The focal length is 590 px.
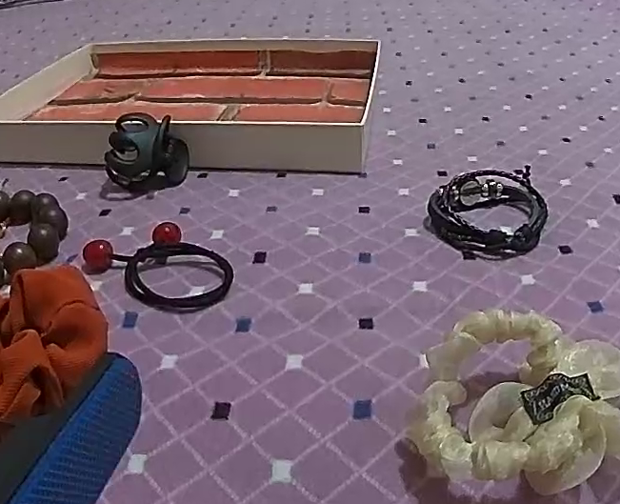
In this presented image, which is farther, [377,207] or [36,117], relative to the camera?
[36,117]

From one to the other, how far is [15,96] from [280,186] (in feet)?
0.987

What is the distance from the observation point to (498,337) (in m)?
0.202

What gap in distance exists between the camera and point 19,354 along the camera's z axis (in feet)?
0.609

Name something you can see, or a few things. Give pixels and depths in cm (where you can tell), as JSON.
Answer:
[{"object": "red-bead hair tie", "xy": [170, 267]}, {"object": "cream scrunchie", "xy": [512, 414], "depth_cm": 19.5}, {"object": "shallow cream tray", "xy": [283, 147], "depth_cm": 38.4}, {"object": "dark cord bracelet", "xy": [487, 211]}]

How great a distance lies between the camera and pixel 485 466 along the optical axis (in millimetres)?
170

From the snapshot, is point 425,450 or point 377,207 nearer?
point 425,450

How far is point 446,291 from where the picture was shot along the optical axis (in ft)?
0.894

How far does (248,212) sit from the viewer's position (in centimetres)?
34.4

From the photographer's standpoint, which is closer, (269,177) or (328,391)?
(328,391)

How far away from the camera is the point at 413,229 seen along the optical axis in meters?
0.322

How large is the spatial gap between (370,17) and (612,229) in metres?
0.587

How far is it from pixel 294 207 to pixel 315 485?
19.0 centimetres

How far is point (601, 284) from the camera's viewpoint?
26.3cm

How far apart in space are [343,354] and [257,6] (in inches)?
31.20

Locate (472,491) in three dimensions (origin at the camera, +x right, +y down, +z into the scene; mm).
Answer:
(54, 84, 186)

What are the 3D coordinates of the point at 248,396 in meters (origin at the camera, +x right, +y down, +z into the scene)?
(-0.025, 0.057, 0.225)

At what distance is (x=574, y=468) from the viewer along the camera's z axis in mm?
168
